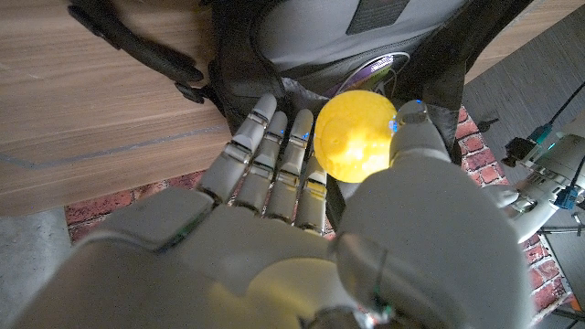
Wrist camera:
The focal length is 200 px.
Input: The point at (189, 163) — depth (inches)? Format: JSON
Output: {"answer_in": 23.0}
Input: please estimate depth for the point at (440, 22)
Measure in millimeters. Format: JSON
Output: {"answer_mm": 266}
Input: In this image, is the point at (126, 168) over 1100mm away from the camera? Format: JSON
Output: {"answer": false}
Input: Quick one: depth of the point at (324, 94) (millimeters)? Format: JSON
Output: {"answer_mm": 335}
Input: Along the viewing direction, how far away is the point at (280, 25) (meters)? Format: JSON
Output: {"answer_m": 0.175}
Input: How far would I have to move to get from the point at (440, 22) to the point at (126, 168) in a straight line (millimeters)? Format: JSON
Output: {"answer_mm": 661}
